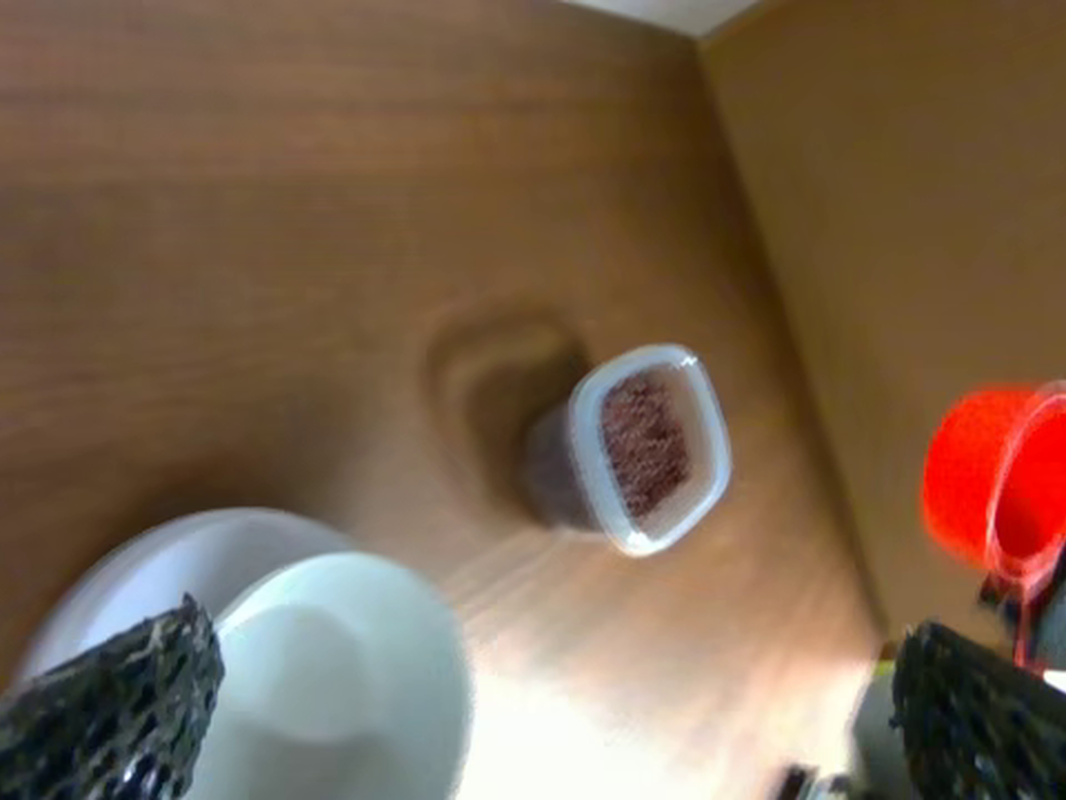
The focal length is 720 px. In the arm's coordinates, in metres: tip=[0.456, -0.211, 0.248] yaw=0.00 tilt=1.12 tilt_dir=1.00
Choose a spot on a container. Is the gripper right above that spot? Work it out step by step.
Container: at (580, 496)
Spot straight below the gripper: (27, 679)
Gap right in the image ≈ 0.245 m
Gap up in the image ≈ 0.112 m
Image right, in the arm's axes = (cos(yaw), sin(yaw)) = (cos(0.00), sin(0.00)) = (1.000, 0.000)
Image up, in the arm's axes = (-sin(yaw), cos(yaw)) = (0.000, 1.000)
Move = gap right × image right + gap up × image up = 0.245 × (1.000, 0.000) + 0.112 × (0.000, 1.000) = (0.245, 0.112) m
New position = tip + move = (0.456, -0.211) + (0.245, 0.112) = (0.701, -0.099) m
Length of the move = √(0.245² + 0.112²) = 0.269 m
Lined up (within 0.02 m)? 0.269 ≥ 0.02, so no
